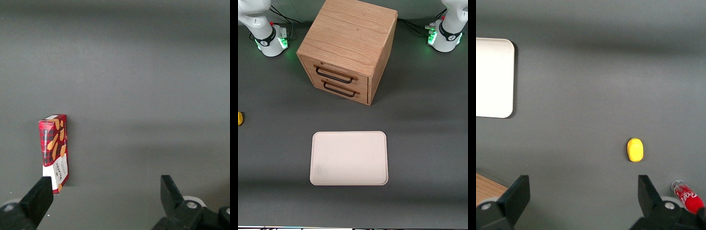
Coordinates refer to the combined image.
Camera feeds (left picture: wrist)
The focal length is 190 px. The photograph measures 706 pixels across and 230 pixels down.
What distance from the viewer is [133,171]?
1.862ft

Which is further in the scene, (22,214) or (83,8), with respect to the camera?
(83,8)

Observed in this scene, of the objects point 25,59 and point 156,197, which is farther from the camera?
point 156,197

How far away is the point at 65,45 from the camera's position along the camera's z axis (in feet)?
1.688

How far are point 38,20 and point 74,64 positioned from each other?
0.151 meters

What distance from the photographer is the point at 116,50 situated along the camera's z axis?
0.516 meters

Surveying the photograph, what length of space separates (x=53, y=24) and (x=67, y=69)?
12.4cm

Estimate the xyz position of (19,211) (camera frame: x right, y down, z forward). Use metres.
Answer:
(-0.049, 0.049, 0.095)

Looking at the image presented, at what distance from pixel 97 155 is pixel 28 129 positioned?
21.5 cm

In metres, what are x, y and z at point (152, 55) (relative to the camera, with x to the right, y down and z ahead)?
(0.105, -0.166, 0.517)

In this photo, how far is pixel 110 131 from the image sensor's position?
550 millimetres

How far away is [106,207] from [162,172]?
0.211 metres

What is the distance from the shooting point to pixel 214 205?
24.24 inches

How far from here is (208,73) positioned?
52.4cm

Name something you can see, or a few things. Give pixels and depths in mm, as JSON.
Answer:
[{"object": "biscuit box", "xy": [54, 152], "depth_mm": 471}]

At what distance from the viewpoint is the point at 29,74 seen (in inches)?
20.70

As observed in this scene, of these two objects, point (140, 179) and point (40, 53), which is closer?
point (40, 53)

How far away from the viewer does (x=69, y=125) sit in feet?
1.798
